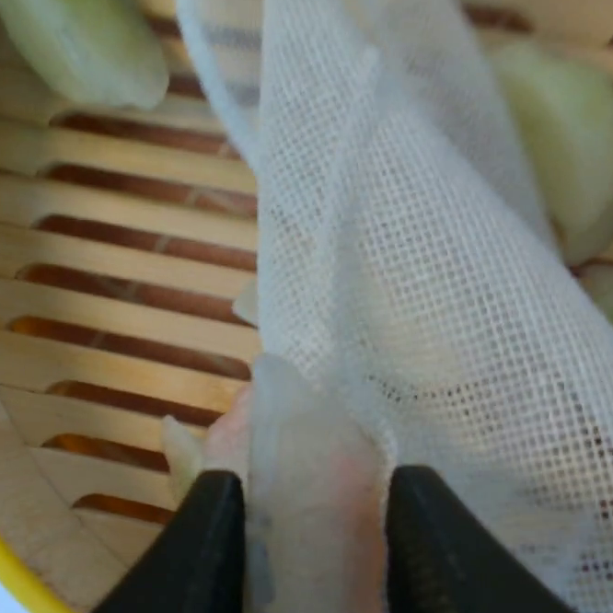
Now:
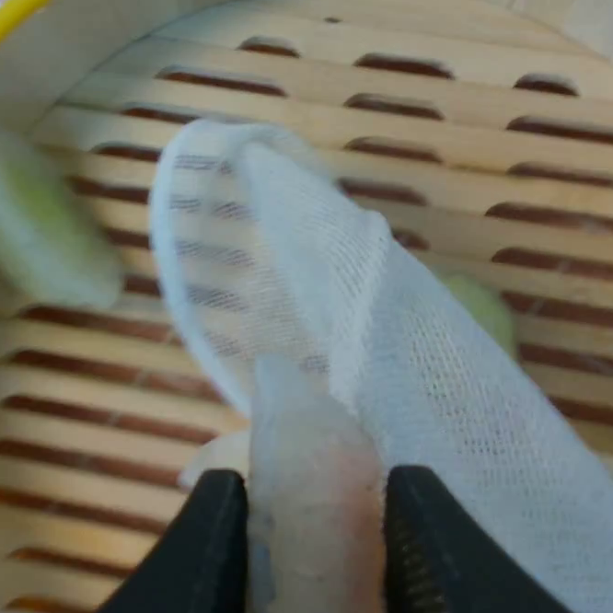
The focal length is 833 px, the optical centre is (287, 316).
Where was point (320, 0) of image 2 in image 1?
out of view
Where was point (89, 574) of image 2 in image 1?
[134, 413]
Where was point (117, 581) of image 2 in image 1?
[169, 415]
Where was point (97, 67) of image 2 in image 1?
out of view
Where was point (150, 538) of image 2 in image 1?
[204, 371]
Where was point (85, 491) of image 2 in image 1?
[132, 319]
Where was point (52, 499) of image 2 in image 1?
[95, 332]
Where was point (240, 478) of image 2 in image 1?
on the gripper
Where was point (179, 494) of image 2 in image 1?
[236, 323]
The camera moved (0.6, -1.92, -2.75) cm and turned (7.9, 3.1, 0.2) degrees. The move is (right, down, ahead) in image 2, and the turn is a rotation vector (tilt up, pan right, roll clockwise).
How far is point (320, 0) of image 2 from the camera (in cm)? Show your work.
In image 1: out of view, so can't triangulate
Depth by eye ≈ 24.9 cm
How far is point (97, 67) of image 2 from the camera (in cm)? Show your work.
In image 1: out of view, so can't triangulate
Depth by eye ≈ 24.8 cm
